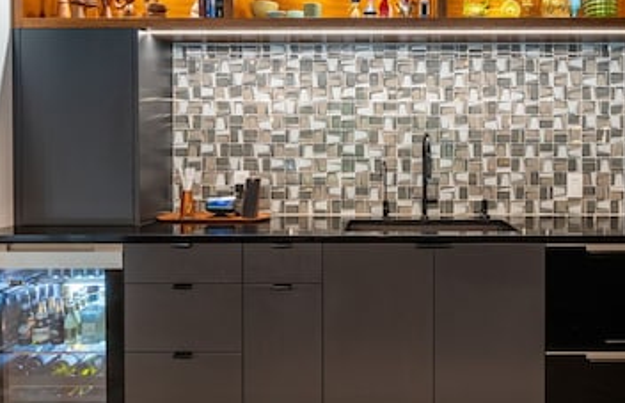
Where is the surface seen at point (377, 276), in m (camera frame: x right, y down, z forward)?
(0.28, 0.32, 2.86)

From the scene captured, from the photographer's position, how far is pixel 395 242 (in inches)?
112

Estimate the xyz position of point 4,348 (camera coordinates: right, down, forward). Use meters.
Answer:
(-1.34, 0.64, 3.13)

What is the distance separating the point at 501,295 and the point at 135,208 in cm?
174

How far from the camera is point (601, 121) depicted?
3.32 meters

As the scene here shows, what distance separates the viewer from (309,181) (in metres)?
3.55

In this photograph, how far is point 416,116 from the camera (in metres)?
3.44

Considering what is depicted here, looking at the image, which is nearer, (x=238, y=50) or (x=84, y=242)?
(x=84, y=242)

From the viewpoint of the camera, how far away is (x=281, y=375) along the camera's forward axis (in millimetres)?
2949

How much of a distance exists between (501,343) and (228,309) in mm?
1187

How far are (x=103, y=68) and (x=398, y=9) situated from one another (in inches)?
57.8

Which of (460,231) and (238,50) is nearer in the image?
(460,231)

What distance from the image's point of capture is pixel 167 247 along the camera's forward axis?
2.96m

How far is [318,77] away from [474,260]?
4.35 ft

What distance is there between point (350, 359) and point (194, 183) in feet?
4.35

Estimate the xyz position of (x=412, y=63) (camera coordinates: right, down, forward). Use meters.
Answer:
(0.54, -0.74, 3.42)

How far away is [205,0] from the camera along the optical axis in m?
3.16

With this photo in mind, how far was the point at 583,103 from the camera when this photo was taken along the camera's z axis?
10.9 feet

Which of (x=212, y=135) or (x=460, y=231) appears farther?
(x=212, y=135)

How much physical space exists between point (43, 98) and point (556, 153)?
8.45 feet

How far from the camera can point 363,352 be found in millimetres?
2895
